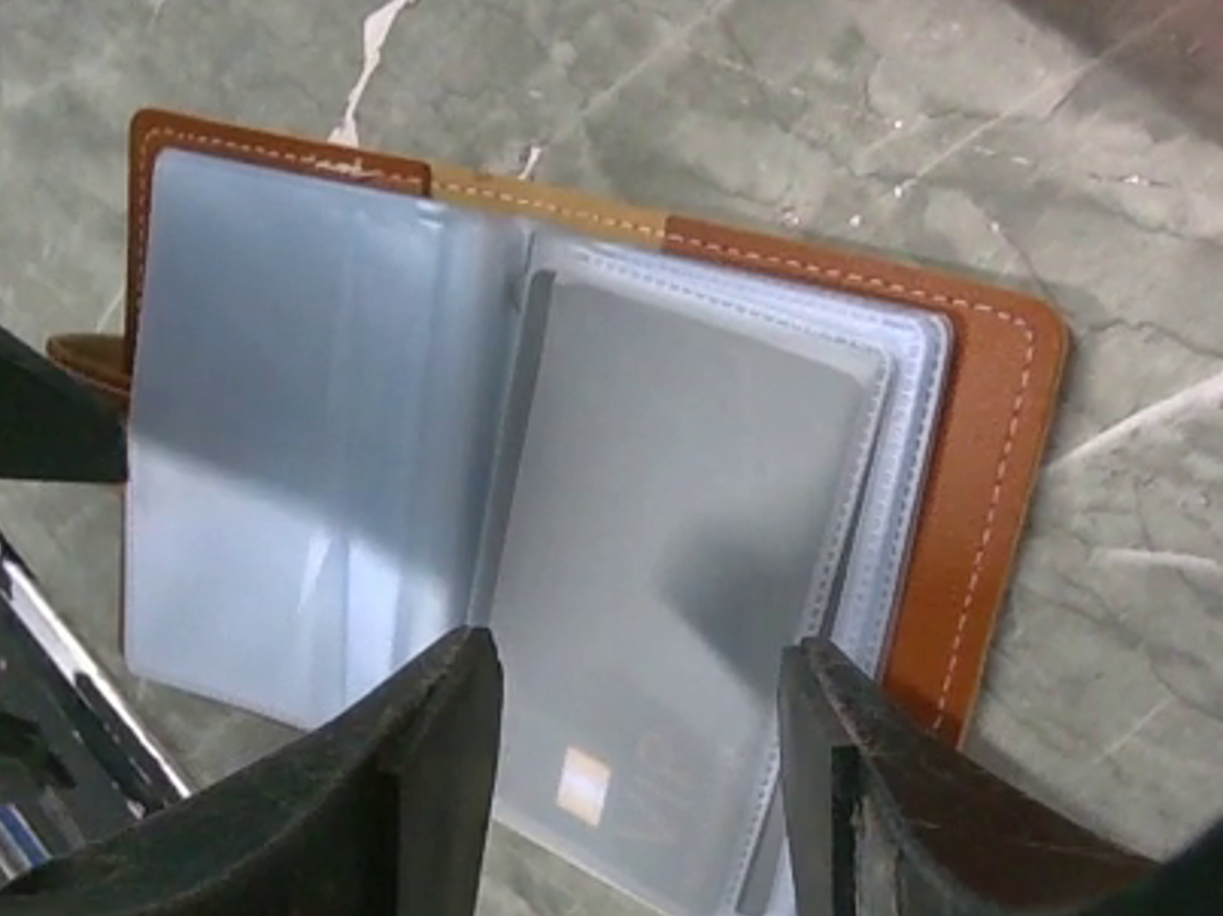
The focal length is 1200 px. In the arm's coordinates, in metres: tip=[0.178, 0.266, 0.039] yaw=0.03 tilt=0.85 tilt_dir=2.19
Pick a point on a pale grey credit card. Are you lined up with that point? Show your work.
Pale grey credit card: at (678, 562)
Going straight down, the gripper lands at: (737, 604)
Error right in the picture ≈ -0.009 m
Error up in the picture ≈ 0.005 m
Picture right, in the arm's axes = (cos(yaw), sin(yaw)) = (cos(0.03), sin(0.03)) = (1.000, 0.030)
Picture up, in the arm's axes = (-sin(yaw), cos(yaw)) = (-0.030, 1.000)
Move = error right · picture right + error up · picture up = -0.009 · (1.000, 0.030) + 0.005 · (-0.030, 1.000) = (-0.009, 0.005) m
New position = tip + move = (0.178, 0.266) + (-0.009, 0.005) = (0.169, 0.271) m
Distance to move = √((-0.009)² + 0.005²) = 0.010 m
Lined up (within 0.02 m)? 0.010 < 0.02, so yes
